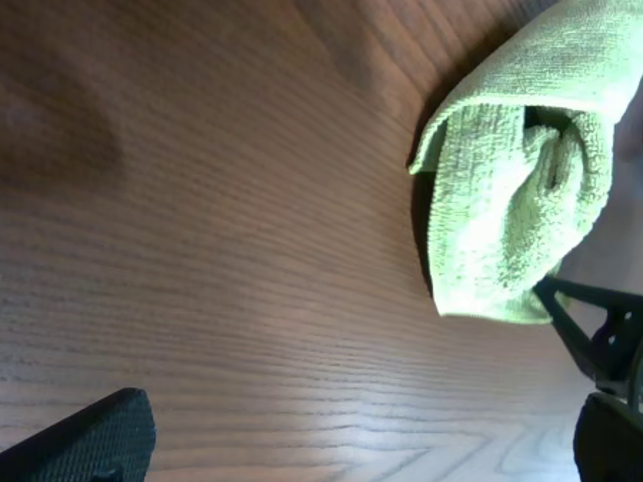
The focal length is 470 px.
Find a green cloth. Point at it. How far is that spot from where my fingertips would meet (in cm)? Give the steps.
Where the fingertips would meet: at (354, 414), depth ≈ 9.5 cm
Green cloth: at (516, 142), depth ≈ 22.0 cm
Ahead = object depth - fingertip depth = 22.0 - 9.5 = 12.5 cm
Right of the fingertips ≈ 7.6 cm
Down from the fingertips ≈ -8.5 cm
Total distance = sqrt(ahead^2 + right^2 + down^2) = sqrt(12.5^2 + 7.6^2 + (-8.5)^2) = 16.9 cm
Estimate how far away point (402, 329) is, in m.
0.266
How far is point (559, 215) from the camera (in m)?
0.233
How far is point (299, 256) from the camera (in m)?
0.195
